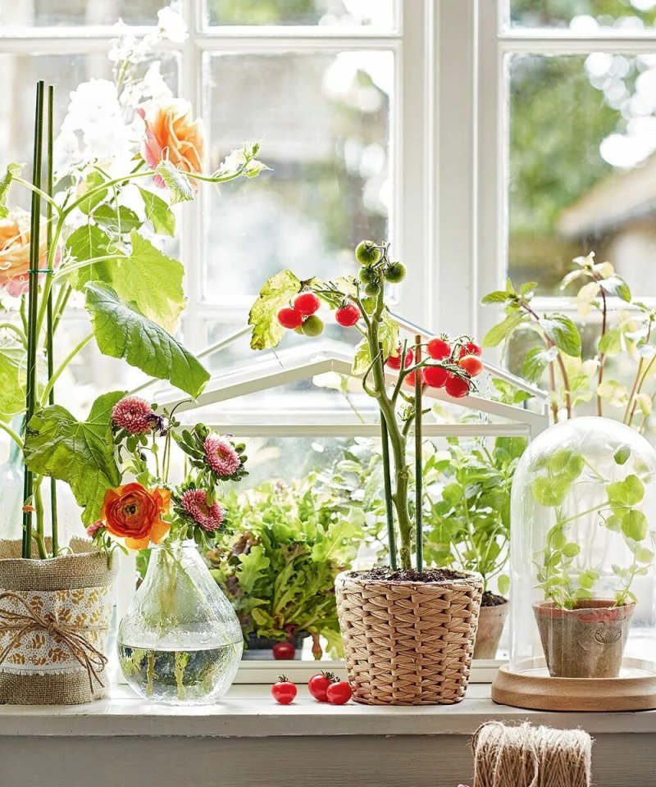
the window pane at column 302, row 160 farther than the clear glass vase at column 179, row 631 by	1.2 ft
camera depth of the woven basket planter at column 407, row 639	5.1 ft
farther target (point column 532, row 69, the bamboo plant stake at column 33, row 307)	point column 532, row 69
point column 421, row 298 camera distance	6.3 ft
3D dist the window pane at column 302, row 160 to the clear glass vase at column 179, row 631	2.1 ft
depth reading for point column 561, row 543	5.3 ft
